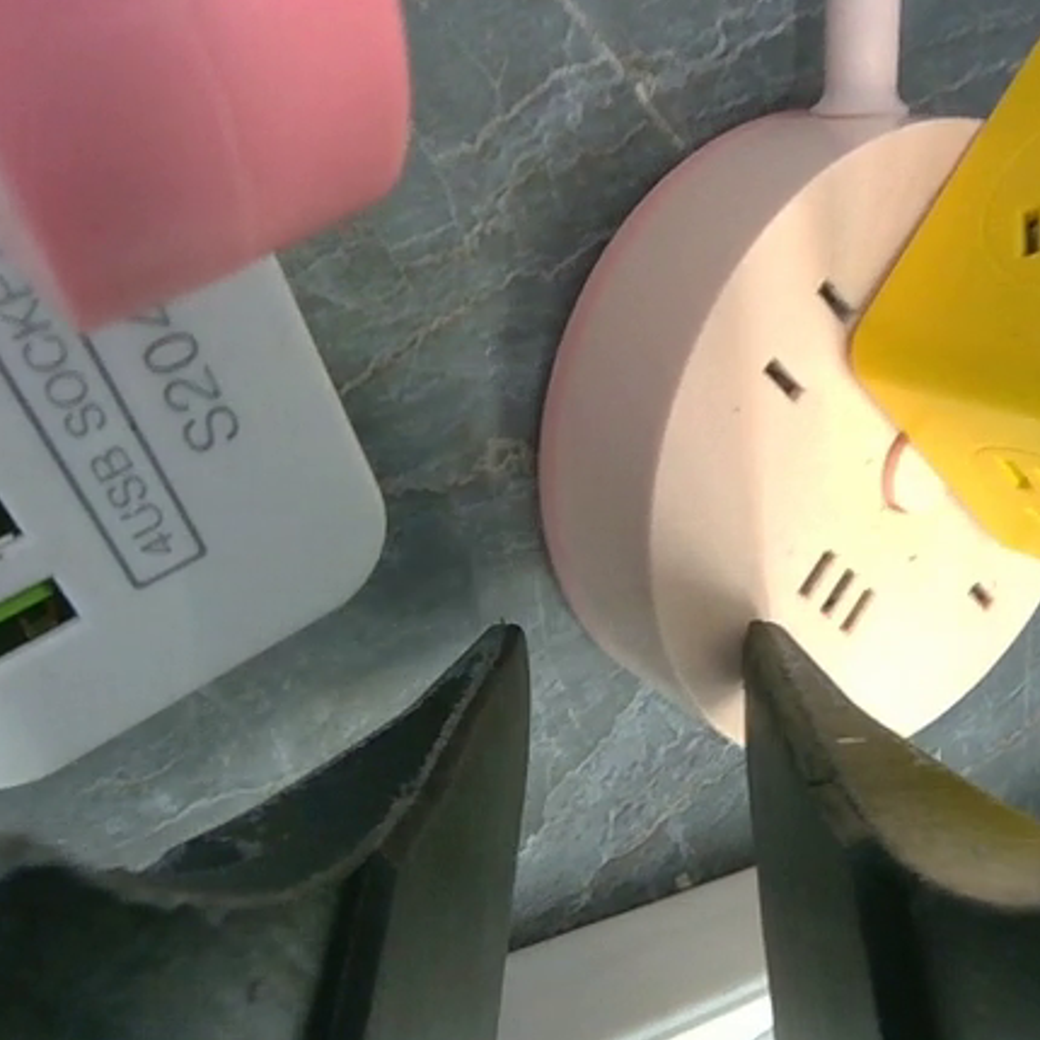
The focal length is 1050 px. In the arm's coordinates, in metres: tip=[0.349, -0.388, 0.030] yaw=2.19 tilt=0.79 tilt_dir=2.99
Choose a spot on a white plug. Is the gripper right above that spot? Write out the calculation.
White plug: pixel (746, 504)
Where the gripper would land: (631, 649)
Gap right in the picture ≈ 0.012 m
Gap up in the picture ≈ 0.022 m
Picture right, in the arm's axes = (cos(yaw), sin(yaw)) = (cos(2.19), sin(2.19)) = (-0.580, 0.814)
Picture up, in the arm's axes = (-sin(yaw), cos(yaw)) = (-0.814, -0.580)
Move = gap right * picture right + gap up * picture up = 0.012 * (-0.580, 0.814) + 0.022 * (-0.814, -0.580) = (-0.025, -0.003) m
Goal = tip + move = (0.349, -0.388) + (-0.025, -0.003) = (0.324, -0.391) m
Distance to move = sqrt((-0.025)^2 + (-0.003)^2) = 0.025 m
Lined up (within 0.02 m)? 0.025 >= 0.02, so no
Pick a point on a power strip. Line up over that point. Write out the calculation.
Power strip: pixel (27, 513)
Where the gripper would land: (631, 649)
Gap right in the picture ≈ -0.071 m
Gap up in the picture ≈ 0.038 m
Picture right, in the arm's axes = (cos(yaw), sin(yaw)) = (cos(2.19), sin(2.19)) = (-0.580, 0.814)
Picture up, in the arm's axes = (-sin(yaw), cos(yaw)) = (-0.814, -0.580)
Move = gap right * picture right + gap up * picture up = -0.071 * (-0.580, 0.814) + 0.038 * (-0.814, -0.580) = (0.010, -0.080) m
Goal = tip + move = (0.349, -0.388) + (0.010, -0.080) = (0.359, -0.468) m
Distance to move = sqrt(0.010^2 + (-0.080)^2) = 0.081 m
Lined up to begin with (within 0.02 m)? 0.081 >= 0.02, so no
